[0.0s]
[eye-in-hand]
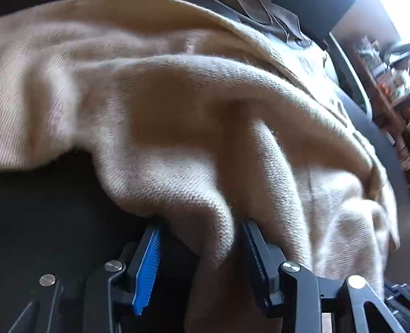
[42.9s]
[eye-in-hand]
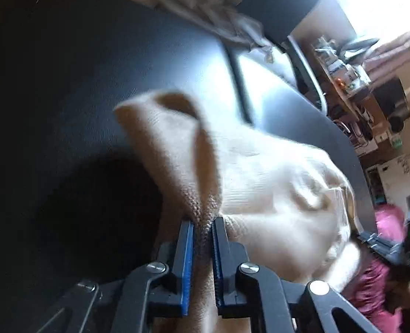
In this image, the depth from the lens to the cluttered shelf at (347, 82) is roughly 130.1 cm.
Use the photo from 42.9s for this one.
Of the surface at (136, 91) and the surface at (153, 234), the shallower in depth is the surface at (153, 234).
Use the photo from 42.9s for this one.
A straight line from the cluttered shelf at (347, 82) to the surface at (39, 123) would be 172.1 cm long.
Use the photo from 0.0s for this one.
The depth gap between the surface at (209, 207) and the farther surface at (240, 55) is 5.3 cm.
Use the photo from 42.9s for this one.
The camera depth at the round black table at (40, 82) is 17.0 cm.
